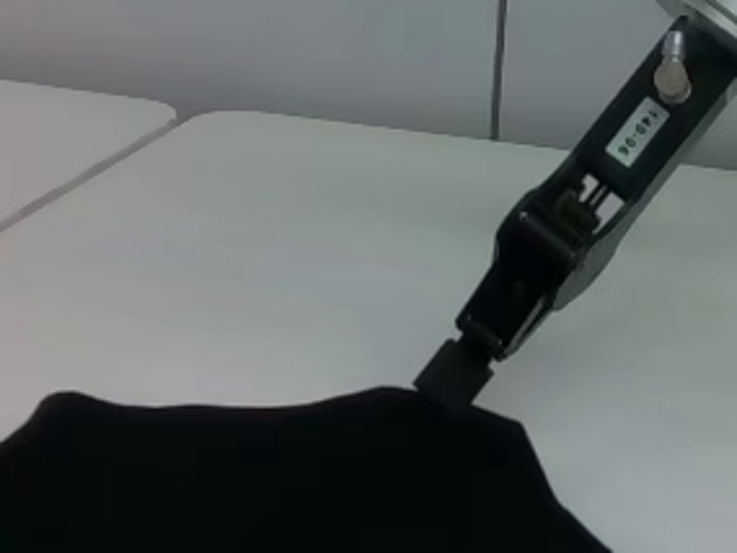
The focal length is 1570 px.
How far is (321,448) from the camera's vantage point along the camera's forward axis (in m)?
0.485

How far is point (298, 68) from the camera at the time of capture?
33.45 inches

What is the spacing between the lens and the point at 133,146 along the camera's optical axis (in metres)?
0.783

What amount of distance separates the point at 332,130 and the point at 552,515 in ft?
1.308

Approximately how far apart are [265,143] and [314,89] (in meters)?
0.070

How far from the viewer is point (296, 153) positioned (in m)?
0.784

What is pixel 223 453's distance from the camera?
484 mm

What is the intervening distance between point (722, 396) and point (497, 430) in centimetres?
9.7

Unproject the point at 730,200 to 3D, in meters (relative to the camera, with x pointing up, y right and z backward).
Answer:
(0.036, 0.173, -0.742)

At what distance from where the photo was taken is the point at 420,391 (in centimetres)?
50.0

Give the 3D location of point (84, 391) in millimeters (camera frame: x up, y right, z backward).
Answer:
(-38, -94, -542)

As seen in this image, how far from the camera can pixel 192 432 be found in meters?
0.496

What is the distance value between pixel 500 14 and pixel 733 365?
0.967 feet

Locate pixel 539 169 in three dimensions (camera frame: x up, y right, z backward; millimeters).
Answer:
(53, 84, -772)

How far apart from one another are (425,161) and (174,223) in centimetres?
14.7

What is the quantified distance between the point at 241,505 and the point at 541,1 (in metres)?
0.416

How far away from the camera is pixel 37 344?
22.65 inches

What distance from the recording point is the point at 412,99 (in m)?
0.836
